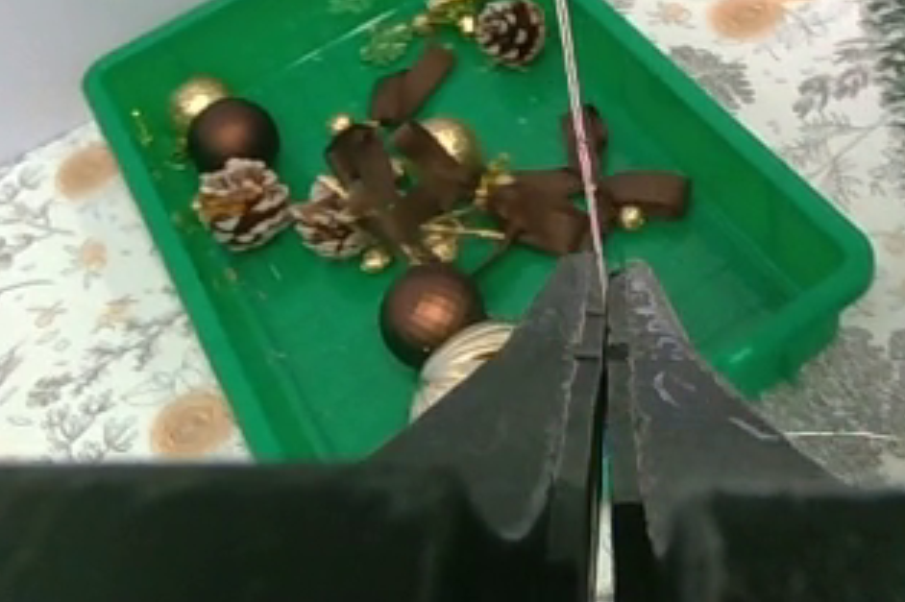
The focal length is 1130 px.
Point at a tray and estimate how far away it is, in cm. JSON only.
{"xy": [765, 260], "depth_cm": 52.0}
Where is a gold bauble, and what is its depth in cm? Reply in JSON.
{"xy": [200, 93], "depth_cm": 61.6}
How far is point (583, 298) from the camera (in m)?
0.125
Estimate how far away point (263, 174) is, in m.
0.572
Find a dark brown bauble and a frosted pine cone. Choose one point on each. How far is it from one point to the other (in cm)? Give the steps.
Dark brown bauble: at (430, 303), depth ≈ 49.1 cm
Frosted pine cone: at (240, 200), depth ≈ 55.5 cm
Difference across the image ≈ 11.3 cm
Depth difference = 55.5 − 49.1 = 6.4 cm
Total distance = √(difference across the image² + depth difference²) = √(11.3² + 6.4²) = 13.0 cm
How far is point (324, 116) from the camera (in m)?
0.636
